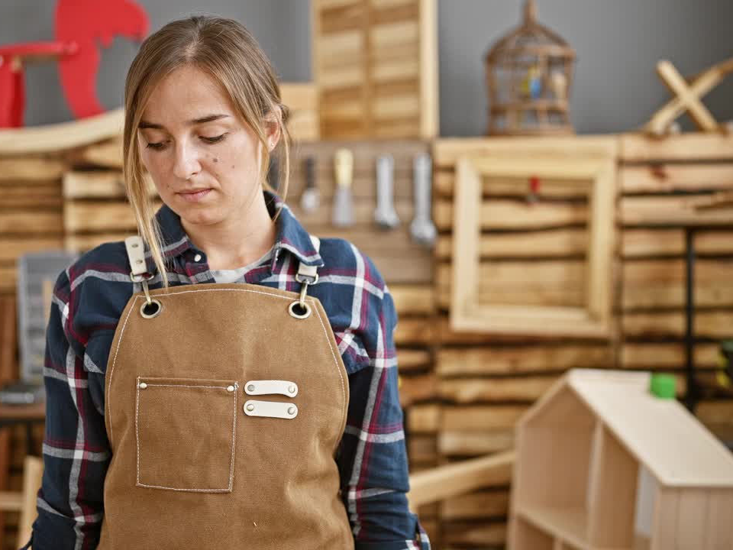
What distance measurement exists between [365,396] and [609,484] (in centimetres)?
153

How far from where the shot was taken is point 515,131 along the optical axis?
11.9 ft

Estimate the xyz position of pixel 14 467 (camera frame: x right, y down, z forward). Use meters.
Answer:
(-1.73, 0.95, 3.84)

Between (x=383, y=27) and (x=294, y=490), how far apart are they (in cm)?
286

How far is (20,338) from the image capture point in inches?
145

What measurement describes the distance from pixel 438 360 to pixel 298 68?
1.67 metres

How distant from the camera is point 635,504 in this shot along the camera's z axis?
260cm

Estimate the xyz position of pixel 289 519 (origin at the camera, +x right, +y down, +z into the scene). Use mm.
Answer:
(-126, 402, 1297)

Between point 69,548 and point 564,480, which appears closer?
point 69,548

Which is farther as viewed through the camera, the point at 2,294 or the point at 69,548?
the point at 2,294

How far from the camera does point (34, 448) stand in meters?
3.78

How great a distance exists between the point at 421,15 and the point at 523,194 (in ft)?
3.11

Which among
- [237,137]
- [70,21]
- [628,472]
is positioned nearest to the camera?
[237,137]

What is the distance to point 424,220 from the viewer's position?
372cm

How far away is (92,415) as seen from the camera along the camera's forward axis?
4.39 ft

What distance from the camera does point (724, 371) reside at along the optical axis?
3.35 metres

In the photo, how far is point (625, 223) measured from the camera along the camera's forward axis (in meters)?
3.66

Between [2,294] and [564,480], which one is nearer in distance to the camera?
[564,480]

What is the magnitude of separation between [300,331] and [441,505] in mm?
2758

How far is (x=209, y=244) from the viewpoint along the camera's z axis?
1.39 metres

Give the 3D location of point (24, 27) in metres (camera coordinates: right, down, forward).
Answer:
(-1.76, -1.28, 4.04)

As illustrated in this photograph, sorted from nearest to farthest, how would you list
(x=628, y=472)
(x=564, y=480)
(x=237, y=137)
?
(x=237, y=137) → (x=628, y=472) → (x=564, y=480)

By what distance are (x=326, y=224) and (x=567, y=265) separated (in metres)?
1.16
